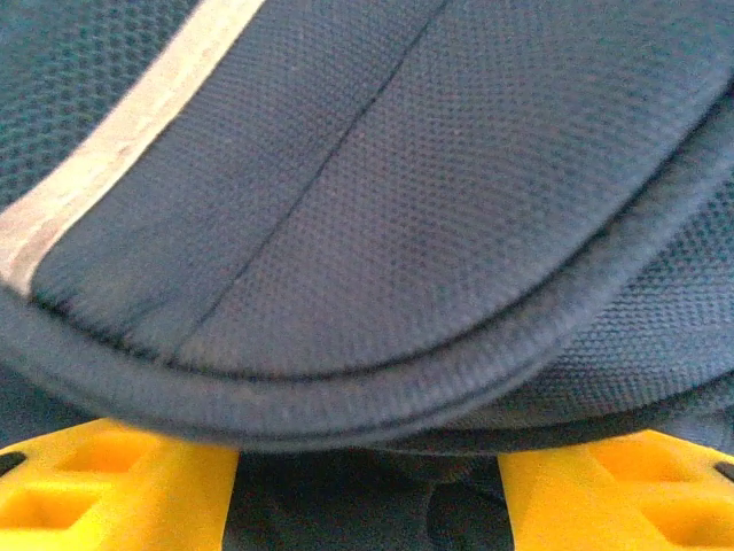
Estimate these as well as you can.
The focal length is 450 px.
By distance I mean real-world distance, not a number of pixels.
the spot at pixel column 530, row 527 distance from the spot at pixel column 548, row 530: 0.8 centimeters
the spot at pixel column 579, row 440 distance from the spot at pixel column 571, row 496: 0.8 centimeters
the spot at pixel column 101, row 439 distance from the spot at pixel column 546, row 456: 7.0 centimeters
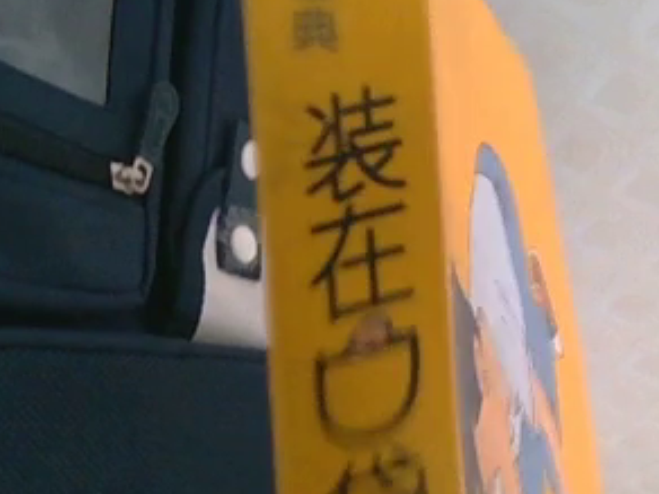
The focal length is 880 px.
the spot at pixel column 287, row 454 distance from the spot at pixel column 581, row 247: 46.5 centimeters
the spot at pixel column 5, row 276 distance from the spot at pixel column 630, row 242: 34.7 centimeters
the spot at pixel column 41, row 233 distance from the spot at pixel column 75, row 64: 5.7 centimeters
